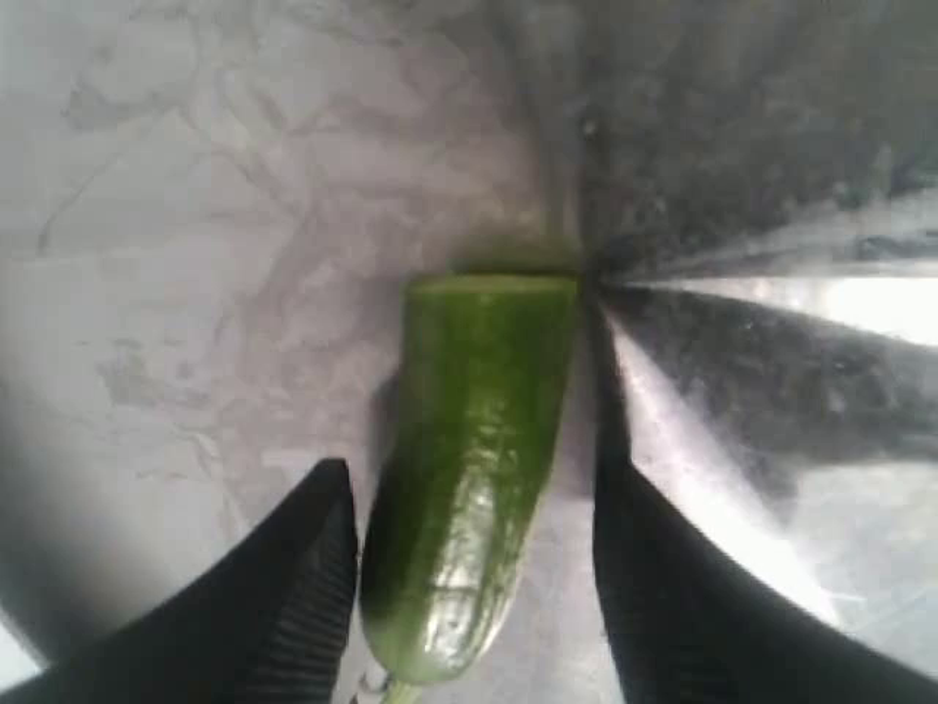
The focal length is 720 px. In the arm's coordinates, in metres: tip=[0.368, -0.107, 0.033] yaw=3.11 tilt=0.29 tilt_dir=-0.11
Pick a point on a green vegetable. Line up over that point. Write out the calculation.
Green vegetable: at (469, 442)
Where the gripper would land: (476, 511)
Gap right in the image ≈ 0.002 m
Gap up in the image ≈ 0.021 m
Image right, in the arm's axes = (cos(yaw), sin(yaw)) = (cos(3.11), sin(3.11)) = (-1.000, 0.032)
Image up, in the arm's axes = (-sin(yaw), cos(yaw)) = (-0.032, -1.000)
Move = gap right × image right + gap up × image up = 0.002 × (-1.000, 0.032) + 0.021 × (-0.032, -1.000) = (-0.003, -0.021) m
Goal = tip + move = (0.368, -0.107) + (-0.003, -0.021) = (0.365, -0.128) m
Length of the move = √((-0.003)² + (-0.021)²) = 0.021 m
Lined up already (within 0.02 m)? 0.021 ≥ 0.02, so no
